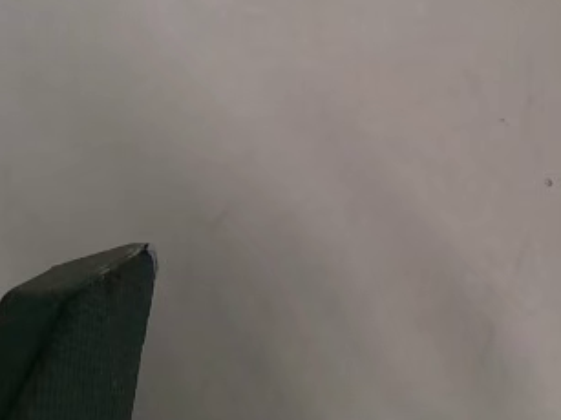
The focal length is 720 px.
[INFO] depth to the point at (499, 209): 189 millimetres.
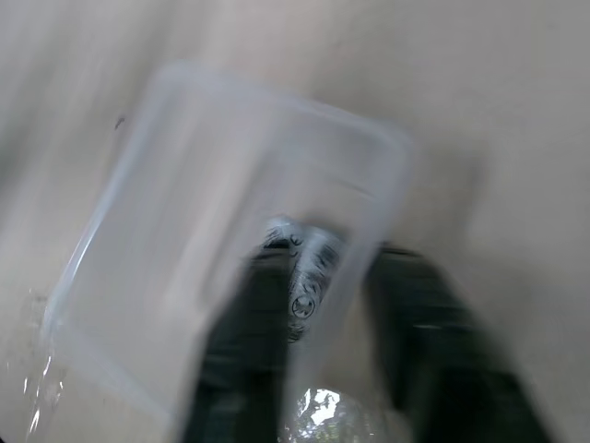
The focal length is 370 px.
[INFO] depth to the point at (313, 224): 131 millimetres.
